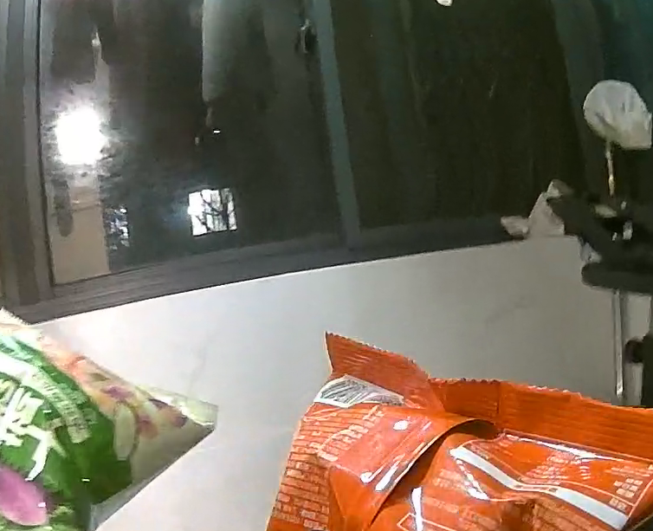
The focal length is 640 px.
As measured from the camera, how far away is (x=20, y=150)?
1406mm

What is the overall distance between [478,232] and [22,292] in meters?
1.081

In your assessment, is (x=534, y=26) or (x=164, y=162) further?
(x=534, y=26)

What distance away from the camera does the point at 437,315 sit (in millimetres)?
1427

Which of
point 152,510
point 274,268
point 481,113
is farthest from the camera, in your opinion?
point 481,113

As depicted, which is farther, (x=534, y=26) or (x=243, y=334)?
(x=534, y=26)

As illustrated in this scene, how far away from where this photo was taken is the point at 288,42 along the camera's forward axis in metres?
1.593

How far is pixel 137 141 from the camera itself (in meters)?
1.474

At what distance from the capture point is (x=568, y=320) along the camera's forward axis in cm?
157.0

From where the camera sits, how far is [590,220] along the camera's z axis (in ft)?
4.031

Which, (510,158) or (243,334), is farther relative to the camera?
(510,158)

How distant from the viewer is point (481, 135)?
5.442 feet

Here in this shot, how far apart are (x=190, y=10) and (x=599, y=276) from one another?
1.185 m

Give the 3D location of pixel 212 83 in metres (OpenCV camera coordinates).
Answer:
(-0.287, -0.446, 1.536)

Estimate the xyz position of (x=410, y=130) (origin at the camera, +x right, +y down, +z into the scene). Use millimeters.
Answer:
(201, -342, 1606)

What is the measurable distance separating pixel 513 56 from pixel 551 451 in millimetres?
1792

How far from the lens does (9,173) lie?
4.560ft

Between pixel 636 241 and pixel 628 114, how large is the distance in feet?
1.864

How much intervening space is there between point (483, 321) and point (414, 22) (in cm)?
82.6

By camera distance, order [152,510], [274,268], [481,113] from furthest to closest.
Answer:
[481,113], [274,268], [152,510]

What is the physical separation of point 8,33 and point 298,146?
81.9 centimetres

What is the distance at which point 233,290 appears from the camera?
50.95 inches

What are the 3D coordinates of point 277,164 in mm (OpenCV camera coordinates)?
(-120, -241, 1534)
